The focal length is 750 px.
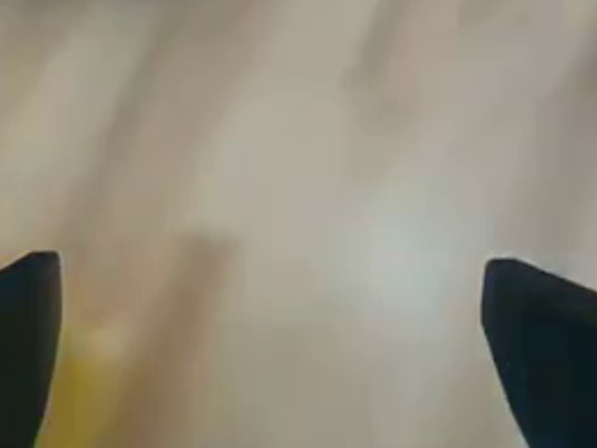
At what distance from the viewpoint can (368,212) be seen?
0.360 meters

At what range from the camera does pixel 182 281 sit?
344 millimetres

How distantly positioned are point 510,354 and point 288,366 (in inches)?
9.82

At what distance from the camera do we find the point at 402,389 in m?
0.355

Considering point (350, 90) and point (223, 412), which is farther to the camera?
point (350, 90)

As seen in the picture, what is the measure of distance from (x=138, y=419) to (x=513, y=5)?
27.1 cm

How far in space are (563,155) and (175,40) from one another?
19.7 centimetres

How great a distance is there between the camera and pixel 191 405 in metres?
0.340

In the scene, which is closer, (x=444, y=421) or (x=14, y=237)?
(x=14, y=237)

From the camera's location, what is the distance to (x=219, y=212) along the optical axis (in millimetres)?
350

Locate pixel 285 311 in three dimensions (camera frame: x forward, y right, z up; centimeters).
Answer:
(35.0, -0.7, -4.0)

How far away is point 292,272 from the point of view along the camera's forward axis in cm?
35.2

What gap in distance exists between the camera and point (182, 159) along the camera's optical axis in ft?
1.145

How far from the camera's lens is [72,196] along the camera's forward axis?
340 millimetres

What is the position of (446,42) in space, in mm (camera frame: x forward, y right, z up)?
(374, 73, 90)

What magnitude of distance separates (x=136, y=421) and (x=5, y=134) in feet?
0.479

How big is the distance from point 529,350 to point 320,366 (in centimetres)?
25.5

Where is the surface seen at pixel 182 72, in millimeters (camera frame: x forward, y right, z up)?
(353, -57, 73)

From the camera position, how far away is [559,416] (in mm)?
95

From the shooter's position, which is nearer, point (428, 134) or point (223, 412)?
point (223, 412)

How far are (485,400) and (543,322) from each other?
27.8 cm
